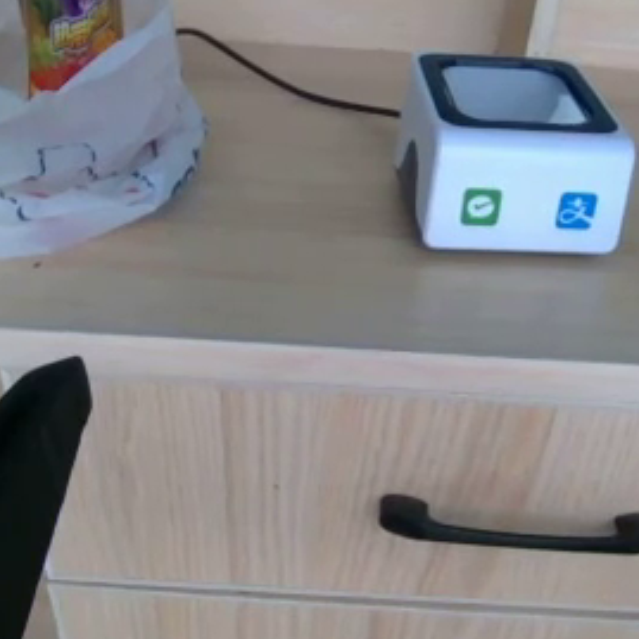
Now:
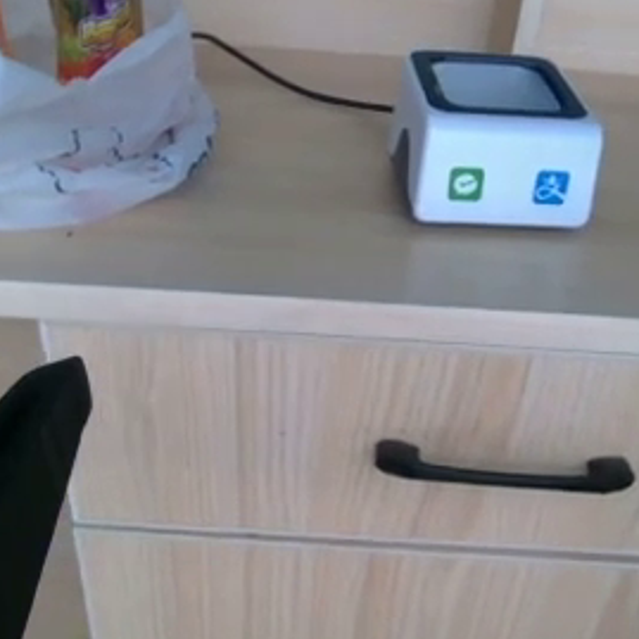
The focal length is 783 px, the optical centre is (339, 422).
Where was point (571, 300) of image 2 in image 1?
[601, 343]
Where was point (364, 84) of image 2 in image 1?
[369, 85]
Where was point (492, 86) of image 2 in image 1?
[510, 94]
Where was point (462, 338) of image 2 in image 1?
[477, 388]
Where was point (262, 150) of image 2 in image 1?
[256, 162]
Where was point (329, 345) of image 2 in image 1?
[326, 395]
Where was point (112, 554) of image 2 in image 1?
[92, 611]
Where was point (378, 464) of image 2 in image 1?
[383, 521]
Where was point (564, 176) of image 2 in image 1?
[591, 198]
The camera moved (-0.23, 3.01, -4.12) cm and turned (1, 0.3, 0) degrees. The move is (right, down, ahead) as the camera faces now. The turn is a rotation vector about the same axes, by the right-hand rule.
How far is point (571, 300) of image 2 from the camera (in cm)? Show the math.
In image 1: (601, 343)
Lens distortion: small
Without the rotation = (601, 343) rotated by (-1, -0.3, 0) degrees = (596, 357)
Shift in y = 357 - 300 = 57 px
Pixels from centre = 357 - 422 = -65 px
Depth = (focal length · move down - pixels from centre · move ahead) / shift = (783 · 3.01 - (-65) · (-4.12)) / 57 = (2356.83 - 267.8) / 57 = 2089.03 / 57 = 36.6 cm
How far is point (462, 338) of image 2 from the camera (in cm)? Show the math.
In image 1: (477, 388)
Lens distortion: small
Without the rotation = (477, 388) rotated by (-1, -0.3, 0) degrees = (473, 402)
Shift in y = 402 - 338 = 64 px
Pixels from centre = 402 - 422 = -20 px
Depth = (focal length · move down - pixels from centre · move ahead) / shift = (783 · 3.01 - (-20) · (-4.12)) / 64 = (2356.83 - 82.4) / 64 = 2274.43 / 64 = 35.5 cm
